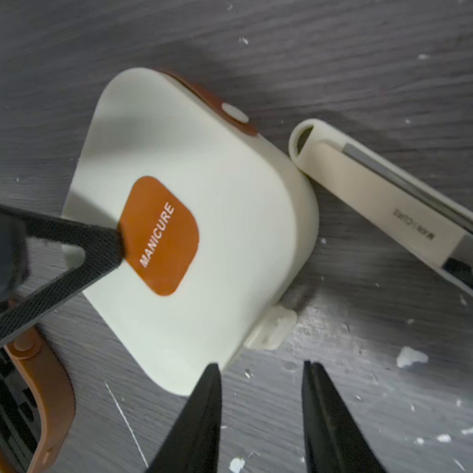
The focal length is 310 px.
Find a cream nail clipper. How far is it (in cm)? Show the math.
Position in the image: (415, 214)
Endpoints: (399, 244), (433, 188)
Size in the image = √((433 − 399)² + (244 − 188)²) = 66 px
Physical size ≈ 2.2 cm
Depth = focal length × physical size / size in the image = 310 × 2.2 / 66 = 10.3 cm
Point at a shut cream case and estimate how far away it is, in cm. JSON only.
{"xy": [226, 209], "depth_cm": 10.8}
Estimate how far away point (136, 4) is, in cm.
15.2
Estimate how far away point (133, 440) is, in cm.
19.4
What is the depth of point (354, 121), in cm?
11.4
